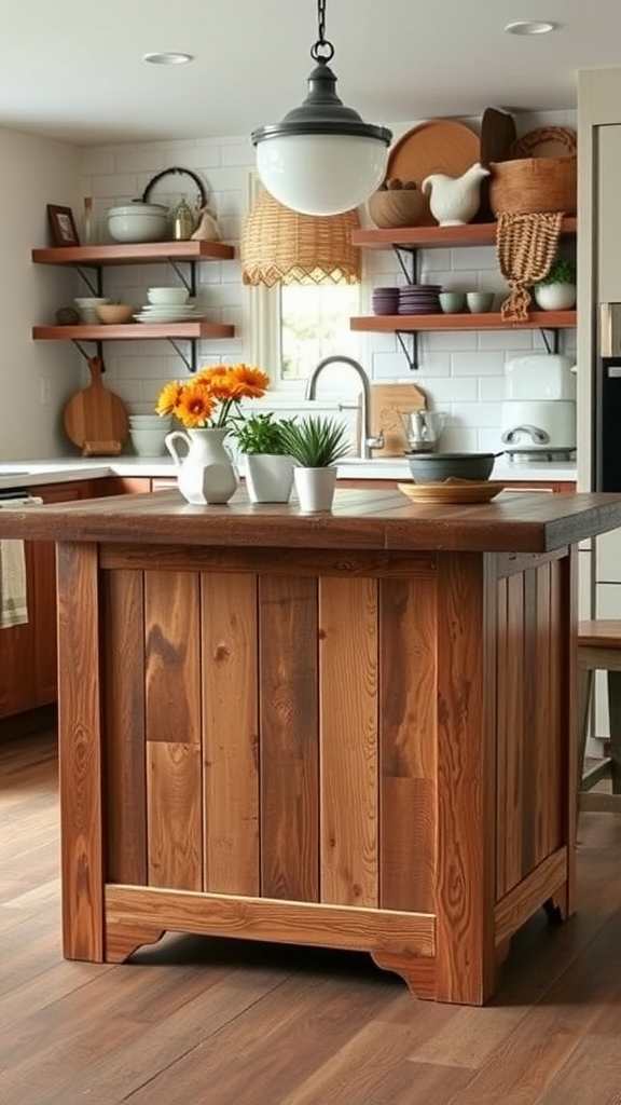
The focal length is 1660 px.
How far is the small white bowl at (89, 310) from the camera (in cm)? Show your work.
Edges: (74, 303), (106, 303)
Actual span: about 13.4 cm
Span in the image = 106 - 74 = 32 px
Distance = focal length * actual span / span in the image = 1660 * 13.4 / 32 = 695.1 cm
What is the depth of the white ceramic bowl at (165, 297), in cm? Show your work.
Edges: (147, 296), (189, 295)
Actual span: about 17.2 cm
Span in the image = sqrt((189 - 147)^2 + (296 - 295)^2) = 42 px
Distance = focal length * actual span / span in the image = 1660 * 17.2 / 42 = 679.8 cm
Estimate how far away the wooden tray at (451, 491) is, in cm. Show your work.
Edges: (398, 490), (504, 490)
Actual span: about 22.4 cm
Span in the image = 504 - 398 = 106 px
Distance = focal length * actual span / span in the image = 1660 * 22.4 / 106 = 350.8 cm
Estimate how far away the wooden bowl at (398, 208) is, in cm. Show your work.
Edges: (367, 209), (427, 206)
Actual span: about 22.1 cm
Span in the image = sqrt((427 - 367)^2 + (209 - 206)^2) = 60 px
Distance = focal length * actual span / span in the image = 1660 * 22.1 / 60 = 611.4 cm
